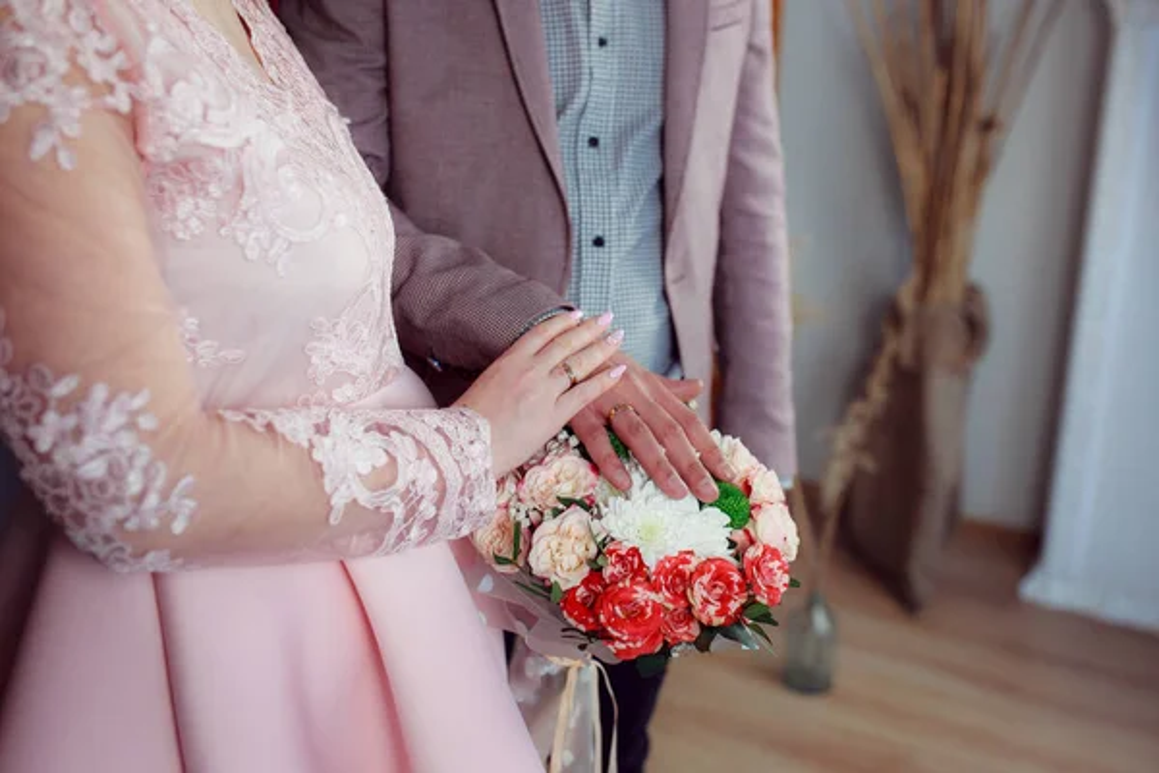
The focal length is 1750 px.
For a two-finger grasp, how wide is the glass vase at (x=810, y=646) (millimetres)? 84 millimetres
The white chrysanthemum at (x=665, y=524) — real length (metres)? 0.107 metres
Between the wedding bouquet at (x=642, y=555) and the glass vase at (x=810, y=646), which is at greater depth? the glass vase
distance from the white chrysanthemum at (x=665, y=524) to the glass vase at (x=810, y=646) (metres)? 1.535 metres
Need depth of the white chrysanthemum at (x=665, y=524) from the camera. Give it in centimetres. 145.8 centimetres
